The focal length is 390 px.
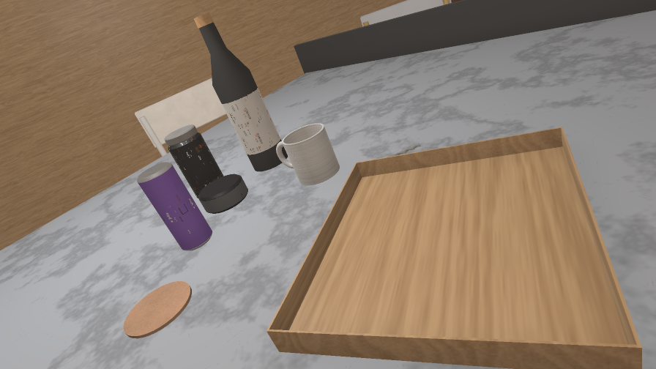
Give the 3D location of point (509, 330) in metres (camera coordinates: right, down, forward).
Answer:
(0.139, 0.112, 0.299)

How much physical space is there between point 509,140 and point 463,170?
67 millimetres

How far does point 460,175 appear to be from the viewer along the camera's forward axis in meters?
0.511

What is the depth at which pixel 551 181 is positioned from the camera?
1.422ft

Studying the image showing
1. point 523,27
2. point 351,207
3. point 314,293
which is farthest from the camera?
point 523,27

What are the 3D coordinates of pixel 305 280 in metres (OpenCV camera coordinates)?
(-0.024, 0.104, 0.421)

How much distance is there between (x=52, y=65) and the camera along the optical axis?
234.3 cm

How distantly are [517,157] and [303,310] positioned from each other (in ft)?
1.077

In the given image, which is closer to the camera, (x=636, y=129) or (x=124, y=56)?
(x=636, y=129)

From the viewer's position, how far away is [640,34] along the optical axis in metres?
0.708

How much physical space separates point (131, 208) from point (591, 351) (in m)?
0.886

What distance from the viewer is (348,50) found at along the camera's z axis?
4.468ft

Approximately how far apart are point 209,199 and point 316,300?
343 millimetres

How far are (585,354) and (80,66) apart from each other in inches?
112.54

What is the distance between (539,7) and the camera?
91.2 centimetres

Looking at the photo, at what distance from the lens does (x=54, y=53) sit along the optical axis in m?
2.331

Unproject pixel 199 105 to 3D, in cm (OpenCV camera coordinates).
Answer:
(-63.3, -39.1, 192.5)

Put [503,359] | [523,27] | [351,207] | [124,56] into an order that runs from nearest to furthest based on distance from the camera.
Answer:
[503,359] → [351,207] → [523,27] → [124,56]

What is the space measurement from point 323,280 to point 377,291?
69 millimetres

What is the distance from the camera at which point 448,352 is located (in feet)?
0.950

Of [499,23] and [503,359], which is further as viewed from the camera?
[499,23]

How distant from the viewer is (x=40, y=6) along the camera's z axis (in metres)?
2.246
